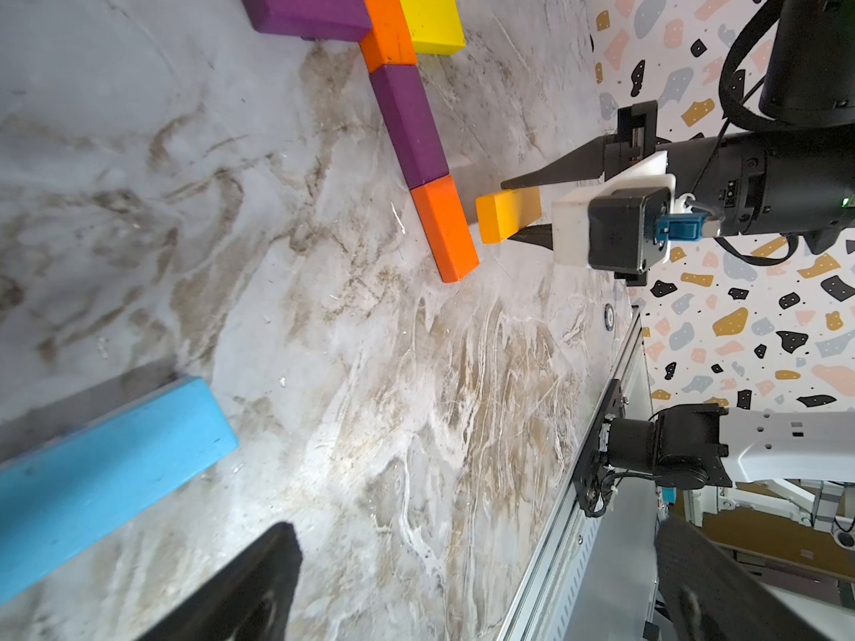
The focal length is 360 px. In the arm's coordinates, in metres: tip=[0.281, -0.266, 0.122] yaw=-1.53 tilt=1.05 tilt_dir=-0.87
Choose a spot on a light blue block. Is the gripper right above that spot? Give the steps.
Light blue block: pixel (93, 477)
Where the gripper would land: (278, 470)
Offset right in the image ~ -0.060 m
Offset up in the image ~ 0.012 m
Image right, in the arm's axes = (cos(yaw), sin(yaw)) = (cos(-1.53), sin(-1.53)) = (0.041, -0.999)
Image up, in the arm's axes = (-sin(yaw), cos(yaw)) = (0.999, 0.041)
Move = offset right * image right + offset up * image up = -0.060 * (0.041, -0.999) + 0.012 * (0.999, 0.041) = (0.010, 0.060) m
Goal = tip + move = (0.281, -0.266) + (0.010, 0.060) = (0.291, -0.206) m
Length of the move = sqrt(0.010**2 + 0.060**2) = 0.061 m
Lined up (within 0.02 m)? 0.061 >= 0.02, so no
